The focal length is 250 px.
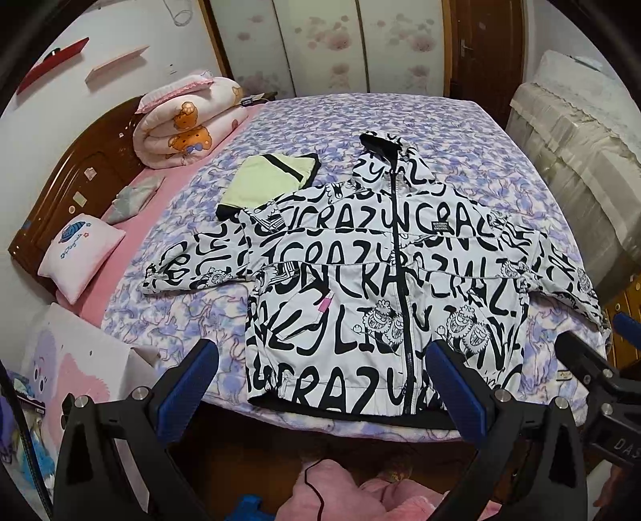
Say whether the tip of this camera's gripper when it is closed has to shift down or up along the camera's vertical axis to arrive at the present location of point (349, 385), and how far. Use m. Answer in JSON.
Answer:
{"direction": "down", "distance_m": 0.156}

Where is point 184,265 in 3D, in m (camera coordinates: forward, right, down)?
(0.610, -0.369, -0.015)

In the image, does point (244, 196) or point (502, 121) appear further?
point (502, 121)

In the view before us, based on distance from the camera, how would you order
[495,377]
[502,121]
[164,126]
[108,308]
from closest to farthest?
[495,377], [108,308], [164,126], [502,121]

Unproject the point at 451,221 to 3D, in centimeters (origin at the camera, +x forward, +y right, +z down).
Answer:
(54.1, 32.9, -12.4)

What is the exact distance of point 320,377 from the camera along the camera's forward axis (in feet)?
1.31

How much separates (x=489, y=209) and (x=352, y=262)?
42.2 cm

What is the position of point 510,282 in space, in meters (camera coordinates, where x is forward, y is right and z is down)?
(0.411, 0.410, 0.024)

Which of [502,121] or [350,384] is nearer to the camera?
[350,384]

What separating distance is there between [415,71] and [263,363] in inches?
91.58

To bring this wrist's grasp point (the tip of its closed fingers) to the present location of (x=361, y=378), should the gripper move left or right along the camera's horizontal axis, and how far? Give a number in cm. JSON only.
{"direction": "right", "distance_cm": 7.2}

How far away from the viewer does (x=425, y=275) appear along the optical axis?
47.9 cm

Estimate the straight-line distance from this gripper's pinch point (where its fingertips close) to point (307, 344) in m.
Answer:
0.32

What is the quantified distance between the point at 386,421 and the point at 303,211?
51.5cm

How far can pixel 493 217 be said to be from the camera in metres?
0.52

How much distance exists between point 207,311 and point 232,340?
102 millimetres

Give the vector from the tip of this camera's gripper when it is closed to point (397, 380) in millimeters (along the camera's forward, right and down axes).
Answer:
(227, 127, 143)

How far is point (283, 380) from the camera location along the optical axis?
0.40 meters

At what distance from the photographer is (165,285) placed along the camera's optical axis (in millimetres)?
552

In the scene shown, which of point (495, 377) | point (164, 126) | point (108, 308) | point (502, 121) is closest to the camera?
point (495, 377)

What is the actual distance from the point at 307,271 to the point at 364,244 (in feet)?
0.46

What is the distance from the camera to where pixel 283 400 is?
37.7 centimetres

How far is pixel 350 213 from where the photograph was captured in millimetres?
608

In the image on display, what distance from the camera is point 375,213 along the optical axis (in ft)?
1.98

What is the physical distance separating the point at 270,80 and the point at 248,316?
235.9 cm

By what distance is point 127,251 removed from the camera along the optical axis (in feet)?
2.35

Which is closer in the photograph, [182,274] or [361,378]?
[361,378]
